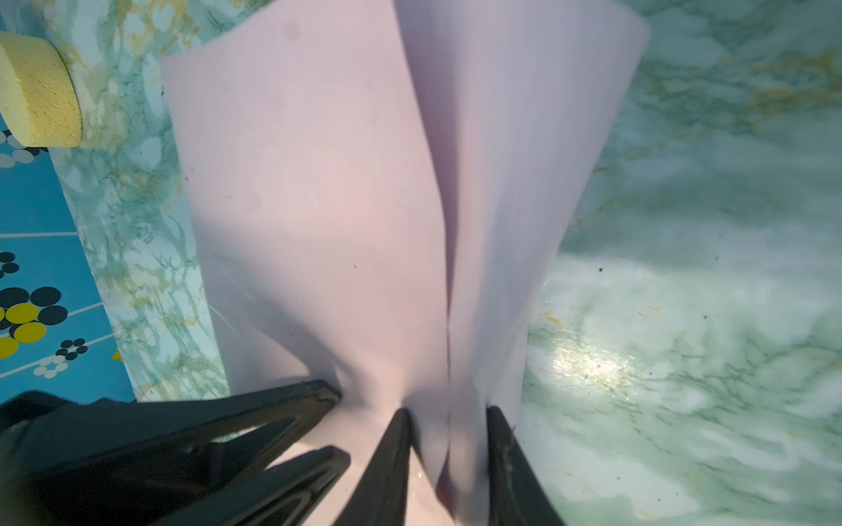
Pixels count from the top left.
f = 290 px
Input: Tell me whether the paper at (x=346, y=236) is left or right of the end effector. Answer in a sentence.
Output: With the gripper as reference, the paper at (x=346, y=236) sits to the left.
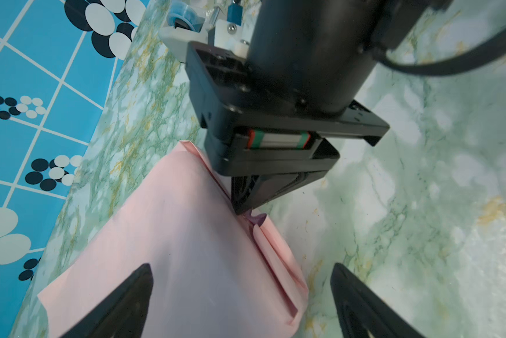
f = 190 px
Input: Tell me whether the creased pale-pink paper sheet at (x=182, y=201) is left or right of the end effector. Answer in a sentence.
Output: With the gripper as reference, the creased pale-pink paper sheet at (x=182, y=201) sits to the left.
